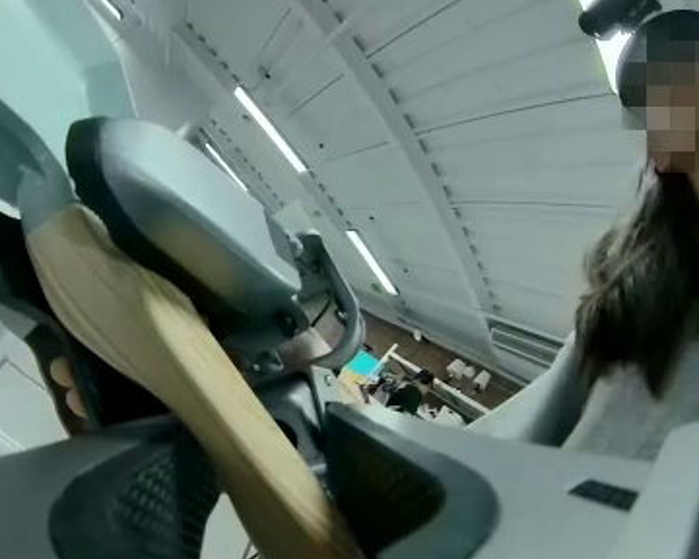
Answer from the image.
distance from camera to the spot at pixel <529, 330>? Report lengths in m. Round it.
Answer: about 3.3 m
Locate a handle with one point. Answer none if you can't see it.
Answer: <181, 373>
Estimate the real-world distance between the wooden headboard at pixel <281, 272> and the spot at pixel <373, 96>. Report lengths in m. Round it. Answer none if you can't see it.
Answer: none
